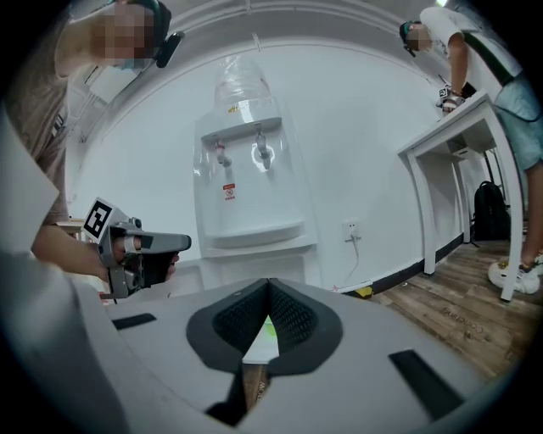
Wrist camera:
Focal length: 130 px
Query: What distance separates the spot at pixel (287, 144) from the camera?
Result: 31.5 cm
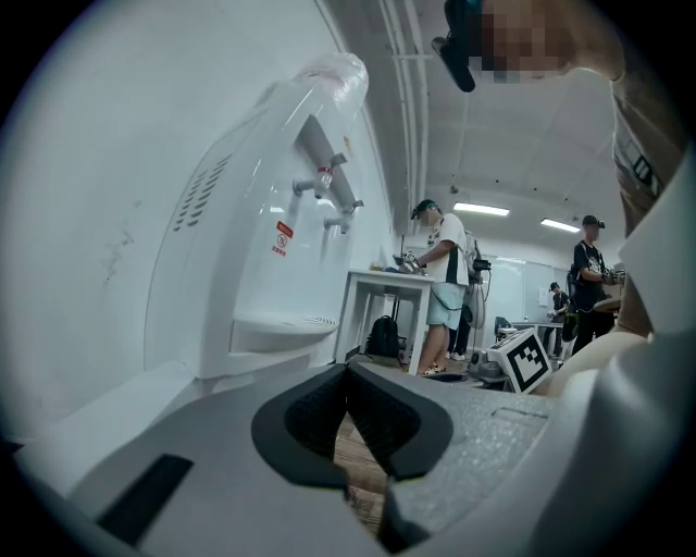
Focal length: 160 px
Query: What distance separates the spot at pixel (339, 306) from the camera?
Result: 38.9 cm
